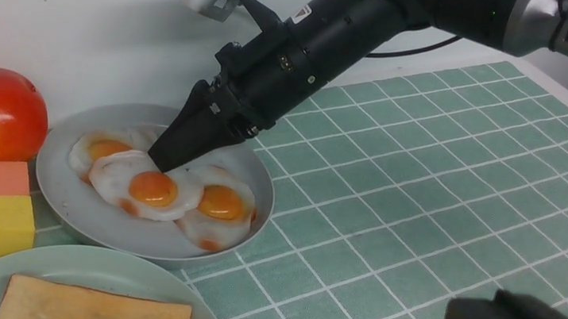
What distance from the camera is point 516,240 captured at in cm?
68.1

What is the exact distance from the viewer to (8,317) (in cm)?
41.5

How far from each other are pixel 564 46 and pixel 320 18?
0.151 m

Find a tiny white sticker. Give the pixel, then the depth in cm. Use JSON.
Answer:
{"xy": [303, 14], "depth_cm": 50.3}

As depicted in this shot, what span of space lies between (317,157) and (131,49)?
0.206m

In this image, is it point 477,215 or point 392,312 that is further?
point 477,215

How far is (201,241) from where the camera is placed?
54.2 centimetres

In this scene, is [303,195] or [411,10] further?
[303,195]

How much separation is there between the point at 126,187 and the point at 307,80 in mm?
165

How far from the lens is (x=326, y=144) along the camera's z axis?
28.54 inches

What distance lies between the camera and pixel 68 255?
475 millimetres

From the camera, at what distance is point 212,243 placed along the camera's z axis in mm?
543

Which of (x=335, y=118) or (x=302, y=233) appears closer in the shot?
(x=302, y=233)

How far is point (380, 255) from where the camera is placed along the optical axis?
60.8 centimetres

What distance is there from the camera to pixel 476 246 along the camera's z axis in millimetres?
655

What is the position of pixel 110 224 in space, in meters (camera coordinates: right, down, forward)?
(-0.132, 0.049, 0.535)

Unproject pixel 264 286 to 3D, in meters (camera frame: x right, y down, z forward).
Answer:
(-0.015, 0.096, 0.540)

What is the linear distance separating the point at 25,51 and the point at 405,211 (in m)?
0.362
